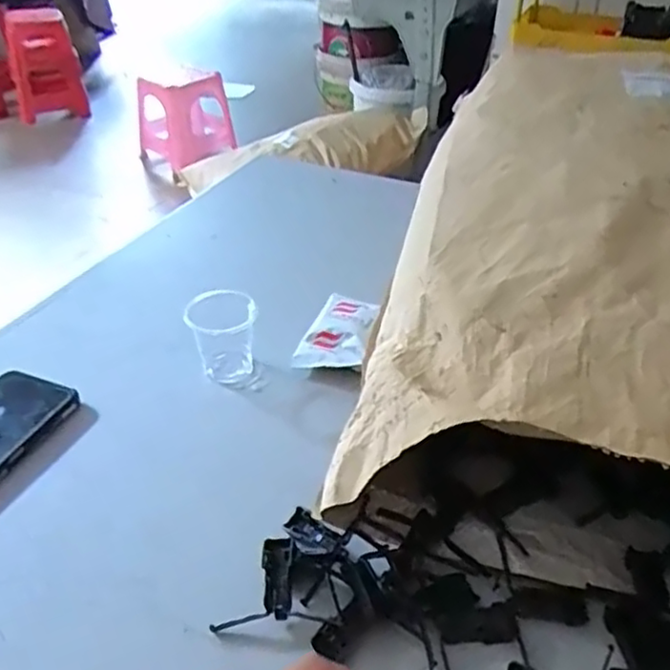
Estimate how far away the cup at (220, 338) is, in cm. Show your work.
Opposite edges: (224, 290), (225, 386)
Physical span ~ 8.7 cm
Apparent span = sqrt((225 - 224)**2 + (386 - 290)**2) = 96 px
Focal length ~ 660 px
Depth = focal length * physical span / apparent span = 660 * 8.7 / 96 = 59.8 cm
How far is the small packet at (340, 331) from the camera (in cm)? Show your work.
Opposite edges: (336, 293), (311, 368)
Physical span ~ 7.7 cm
Apparent span = sqrt((336 - 311)**2 + (368 - 293)**2) = 79 px
Depth = focal length * physical span / apparent span = 660 * 7.7 / 79 = 64.3 cm
